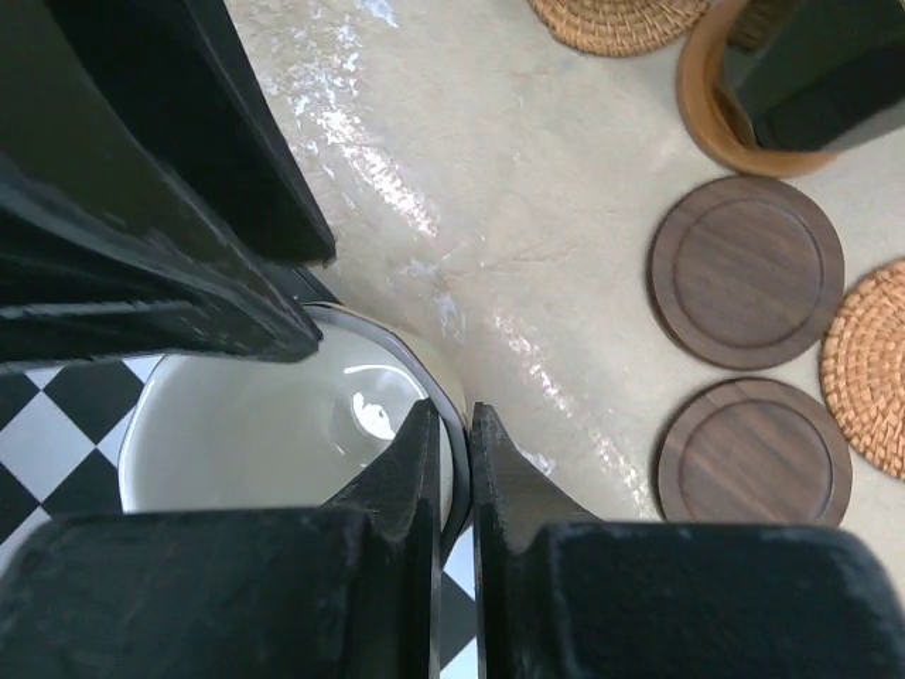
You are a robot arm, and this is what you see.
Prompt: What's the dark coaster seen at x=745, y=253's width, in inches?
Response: 3in.

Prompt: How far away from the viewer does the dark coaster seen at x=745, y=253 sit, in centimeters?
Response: 25cm.

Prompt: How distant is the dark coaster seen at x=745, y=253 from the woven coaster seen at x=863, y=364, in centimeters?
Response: 7cm.

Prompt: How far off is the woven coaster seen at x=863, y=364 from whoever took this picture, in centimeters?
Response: 25cm.

